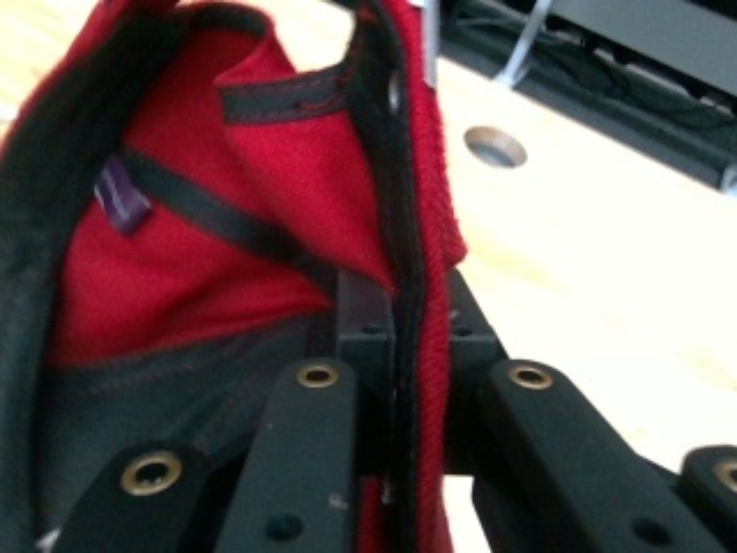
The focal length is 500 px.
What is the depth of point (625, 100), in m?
1.72
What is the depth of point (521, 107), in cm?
41.6
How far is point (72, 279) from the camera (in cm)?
17.9
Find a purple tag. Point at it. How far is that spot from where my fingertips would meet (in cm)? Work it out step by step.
Where the fingertips would meet: at (384, 305), depth ~ 11.2 cm
Purple tag: at (125, 197), depth ~ 17.3 cm
Ahead = object depth - fingertip depth = 17.3 - 11.2 = 6.1 cm
Right of the fingertips ~ -8.5 cm
Down from the fingertips ~ -3.4 cm
Total distance = sqrt(ahead**2 + right**2 + down**2) = sqrt(6.1**2 + (-8.5)**2 + (-3.4)**2) = 11.0 cm
